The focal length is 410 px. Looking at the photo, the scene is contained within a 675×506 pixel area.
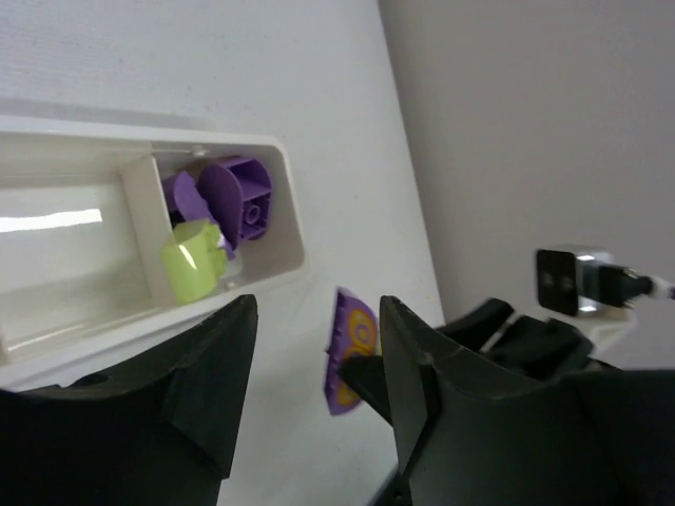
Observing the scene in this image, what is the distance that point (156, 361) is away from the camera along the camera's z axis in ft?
0.28

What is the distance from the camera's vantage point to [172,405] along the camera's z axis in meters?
0.07

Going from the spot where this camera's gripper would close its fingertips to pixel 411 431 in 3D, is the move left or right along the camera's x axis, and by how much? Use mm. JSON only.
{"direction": "right", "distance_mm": 23}

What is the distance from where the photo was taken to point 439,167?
2.129 ft

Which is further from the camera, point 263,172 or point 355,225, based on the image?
point 355,225

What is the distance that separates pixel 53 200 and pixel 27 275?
42 mm

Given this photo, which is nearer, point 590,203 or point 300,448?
point 300,448

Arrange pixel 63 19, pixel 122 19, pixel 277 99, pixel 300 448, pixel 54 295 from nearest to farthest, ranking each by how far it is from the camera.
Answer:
pixel 54 295 → pixel 63 19 → pixel 122 19 → pixel 300 448 → pixel 277 99

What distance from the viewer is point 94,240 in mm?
231

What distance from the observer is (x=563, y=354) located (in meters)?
0.21

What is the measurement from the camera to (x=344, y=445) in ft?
1.31

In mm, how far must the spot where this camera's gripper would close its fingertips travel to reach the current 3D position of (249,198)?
137

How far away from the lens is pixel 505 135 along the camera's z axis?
58.7 cm

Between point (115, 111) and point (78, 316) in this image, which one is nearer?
point (78, 316)

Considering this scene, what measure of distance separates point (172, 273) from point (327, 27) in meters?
0.39

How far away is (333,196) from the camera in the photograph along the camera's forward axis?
44.1 centimetres

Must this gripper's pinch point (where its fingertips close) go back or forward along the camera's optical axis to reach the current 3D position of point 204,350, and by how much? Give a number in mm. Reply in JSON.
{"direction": "back", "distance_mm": 56}

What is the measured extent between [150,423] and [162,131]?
183mm

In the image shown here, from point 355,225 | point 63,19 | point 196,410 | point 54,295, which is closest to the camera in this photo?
point 196,410

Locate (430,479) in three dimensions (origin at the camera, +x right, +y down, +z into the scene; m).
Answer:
(0.018, 0.044, 0.081)

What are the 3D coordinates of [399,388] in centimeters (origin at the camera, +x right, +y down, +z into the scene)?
(1.7, 3.7, 11.7)

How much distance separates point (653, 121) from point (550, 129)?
11.3 centimetres

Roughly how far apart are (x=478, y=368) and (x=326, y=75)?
0.44m

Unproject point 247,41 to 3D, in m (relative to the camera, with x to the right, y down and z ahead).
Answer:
(-0.082, -0.192, 0.361)

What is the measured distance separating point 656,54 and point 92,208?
1.986ft

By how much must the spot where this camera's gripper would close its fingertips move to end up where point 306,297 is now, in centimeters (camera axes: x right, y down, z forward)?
(-2.5, 2.0, 23.2)

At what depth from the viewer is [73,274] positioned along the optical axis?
0.723 ft
